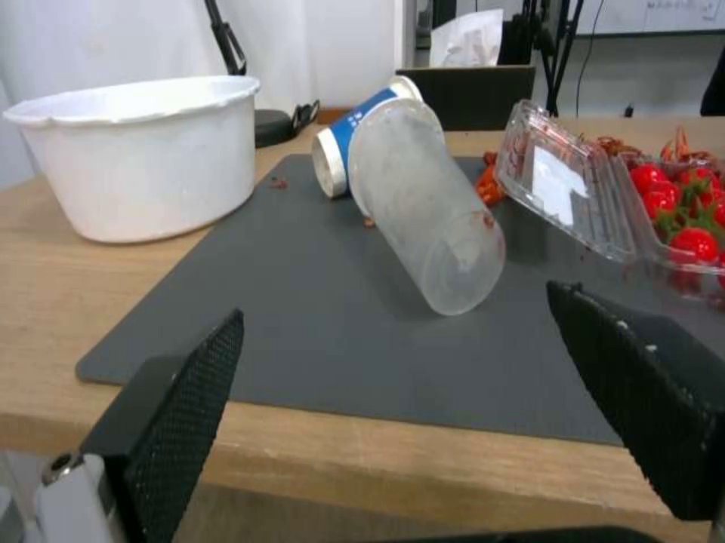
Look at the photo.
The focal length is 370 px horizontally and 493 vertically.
Estimate depth: the surface at <696, 36>. Roughly is fine. About 221 centimetres.
What's the distance to the surface at <588, 157> from the camera position? Roughly is fine. About 38 centimetres.
Which lies at a shorter distance from the camera: the surface at <484, 504> or the surface at <447, 165>? The surface at <484, 504>.
Depth to the surface at <292, 52>, please. Roughly is fine. About 73 centimetres.
Depth estimate for the surface at <449, 473>, please. Roughly is fine. About 16 centimetres.
